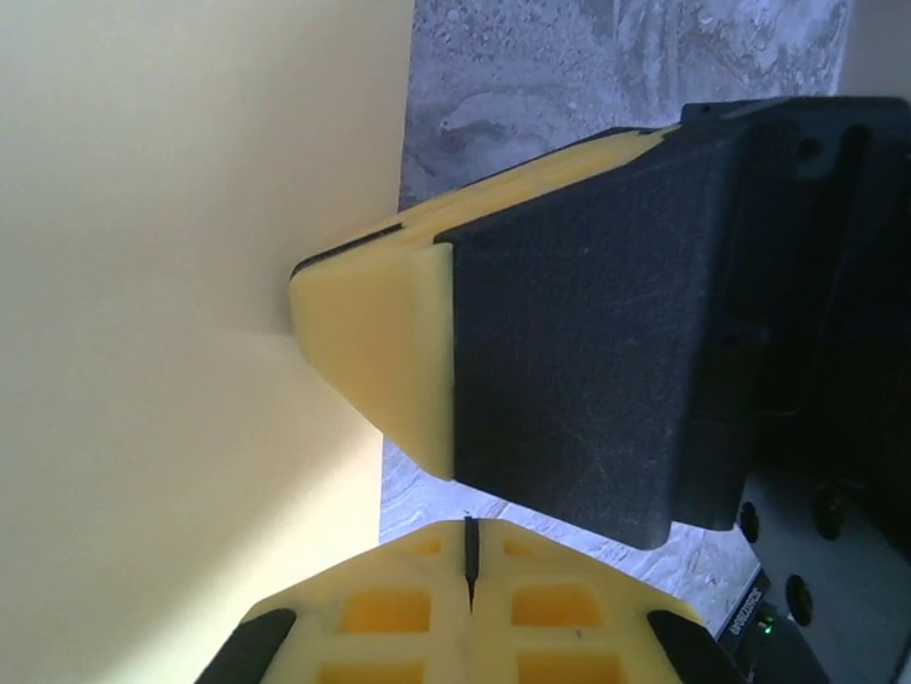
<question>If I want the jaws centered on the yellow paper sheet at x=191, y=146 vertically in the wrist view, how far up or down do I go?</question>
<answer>up: 2.4 inches</answer>
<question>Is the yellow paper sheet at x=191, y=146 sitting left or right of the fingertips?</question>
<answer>left</answer>
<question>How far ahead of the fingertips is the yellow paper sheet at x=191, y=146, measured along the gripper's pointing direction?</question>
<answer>1.0 inches</answer>
